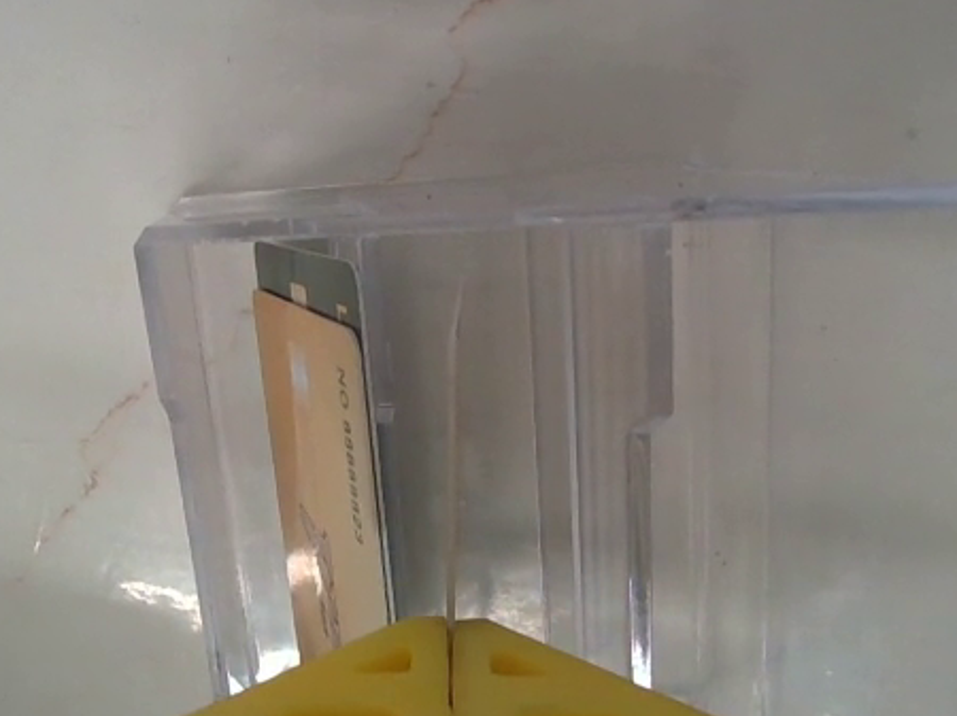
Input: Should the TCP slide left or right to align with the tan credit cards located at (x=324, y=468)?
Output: Left.
